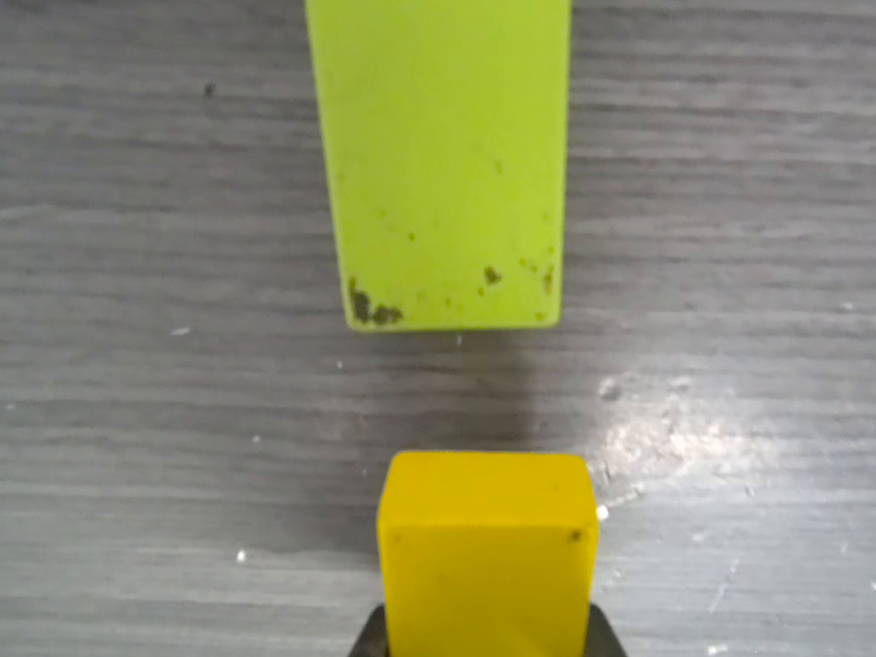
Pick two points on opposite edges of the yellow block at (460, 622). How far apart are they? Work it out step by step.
Real span ≈ 2.9 cm
Opposite edges: (387, 622), (586, 622)
Apparent span = 586 − 387 = 199 px
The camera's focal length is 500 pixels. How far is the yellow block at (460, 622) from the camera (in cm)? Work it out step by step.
Distance from the camera = focal length × real span ÷ apparent span = 500 × 2.9 ÷ 199 = 7.3 cm
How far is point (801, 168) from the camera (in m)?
0.076
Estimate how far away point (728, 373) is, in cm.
8.8
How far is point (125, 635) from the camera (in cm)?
11.2
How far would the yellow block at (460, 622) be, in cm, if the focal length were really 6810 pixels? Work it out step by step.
Distance from the camera = focal length × real span ÷ apparent span = 6810 × 2.9 ÷ 199 = 99.2 cm
